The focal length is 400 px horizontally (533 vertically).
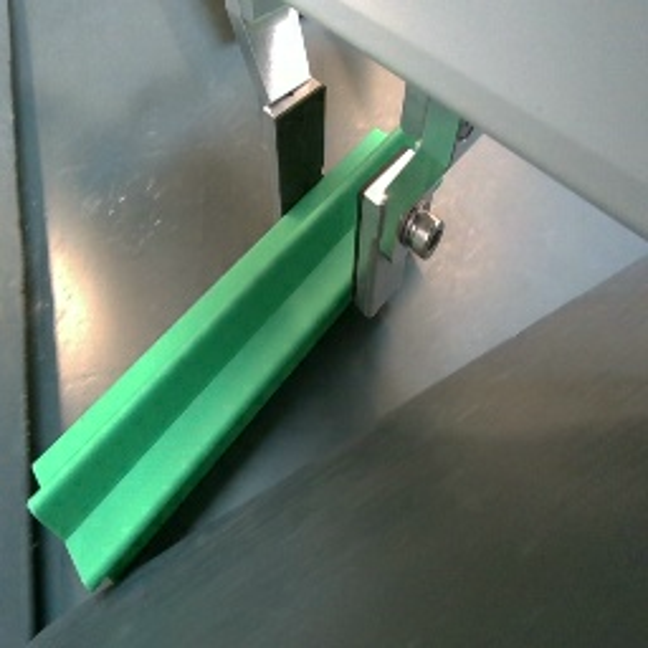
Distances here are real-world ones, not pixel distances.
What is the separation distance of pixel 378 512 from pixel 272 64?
112mm

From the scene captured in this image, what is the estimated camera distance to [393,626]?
6.1 cm

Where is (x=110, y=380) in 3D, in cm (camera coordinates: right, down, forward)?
(-7.7, 1.6, 14.6)

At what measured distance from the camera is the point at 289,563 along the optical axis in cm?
8.4

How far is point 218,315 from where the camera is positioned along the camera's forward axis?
0.13 meters

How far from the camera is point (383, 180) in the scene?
4.57 inches

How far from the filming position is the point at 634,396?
0.271ft

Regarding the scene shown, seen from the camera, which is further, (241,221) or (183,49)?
(183,49)

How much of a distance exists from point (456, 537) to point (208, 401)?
3.41 inches

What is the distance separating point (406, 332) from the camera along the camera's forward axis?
5.81 inches

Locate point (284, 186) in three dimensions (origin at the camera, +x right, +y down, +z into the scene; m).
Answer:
(-0.012, -0.039, 0.150)

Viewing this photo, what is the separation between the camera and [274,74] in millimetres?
135

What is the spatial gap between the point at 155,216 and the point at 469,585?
0.17 meters

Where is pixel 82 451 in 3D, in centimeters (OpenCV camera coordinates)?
(-6.7, 2.8, 11.2)

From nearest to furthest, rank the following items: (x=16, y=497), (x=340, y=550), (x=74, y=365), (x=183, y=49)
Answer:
(x=340, y=550), (x=16, y=497), (x=74, y=365), (x=183, y=49)

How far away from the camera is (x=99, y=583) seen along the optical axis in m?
0.11

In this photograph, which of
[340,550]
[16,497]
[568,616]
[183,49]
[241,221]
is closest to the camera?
[568,616]

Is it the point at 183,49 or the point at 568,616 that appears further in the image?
the point at 183,49

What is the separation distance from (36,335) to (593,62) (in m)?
0.18

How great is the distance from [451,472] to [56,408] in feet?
0.44

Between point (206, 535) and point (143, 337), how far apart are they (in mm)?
71

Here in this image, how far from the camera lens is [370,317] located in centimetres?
15.1

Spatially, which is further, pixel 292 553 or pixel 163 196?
pixel 163 196
